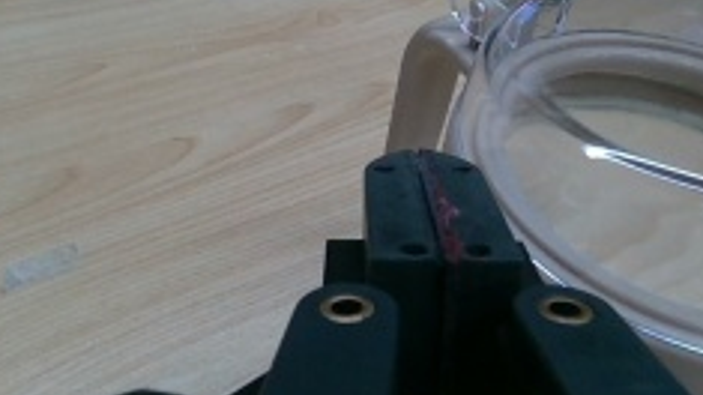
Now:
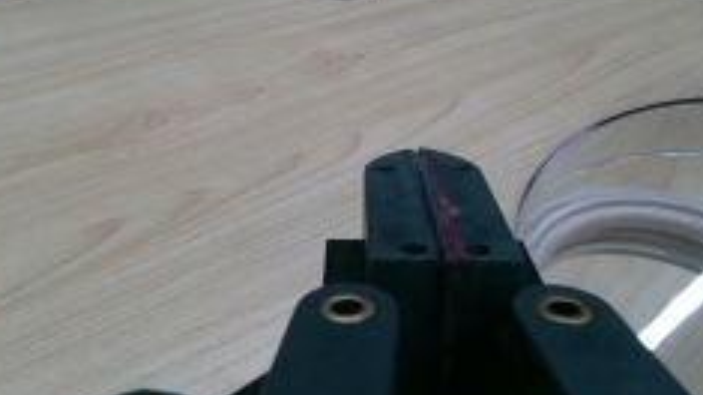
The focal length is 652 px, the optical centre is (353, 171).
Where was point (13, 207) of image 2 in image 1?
[208, 87]
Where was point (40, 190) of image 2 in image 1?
[230, 73]
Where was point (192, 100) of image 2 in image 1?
[361, 2]
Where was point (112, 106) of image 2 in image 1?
[284, 4]
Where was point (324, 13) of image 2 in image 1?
out of view
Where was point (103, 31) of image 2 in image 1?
out of view
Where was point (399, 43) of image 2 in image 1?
out of view
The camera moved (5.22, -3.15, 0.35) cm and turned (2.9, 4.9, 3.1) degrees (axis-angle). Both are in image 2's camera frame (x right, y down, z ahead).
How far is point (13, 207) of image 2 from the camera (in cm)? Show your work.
Match in image 1: (208, 87)
Lens distortion: small
Without the rotation = (208, 87) rotated by (-2.9, -4.9, -3.1) degrees = (146, 128)
Shift in x = 146 - 13 = 133 px
Pixels from centre = 146 - 353 = -207 px
Depth = (focal length * move right - pixels from centre * move ahead) / shift = (652 * 5.22 - (-207) * 0.35) / 133 = (3403.44 - (-72.45)) / 133 = 3475.89 / 133 = 26.1 cm
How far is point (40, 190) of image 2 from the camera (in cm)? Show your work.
Match in image 1: (230, 73)
Lens distortion: small
Without the rotation = (230, 73) rotated by (-2.9, -4.9, -3.1) degrees = (168, 113)
Shift in x = 168 - 40 = 128 px
Pixels from centre = 168 - 353 = -185 px
Depth = (focal length * move right - pixels from centre * move ahead) / shift = (652 * 5.22 - (-185) * 0.35) / 128 = (3403.44 - (-64.75)) / 128 = 3468.19 / 128 = 27.1 cm
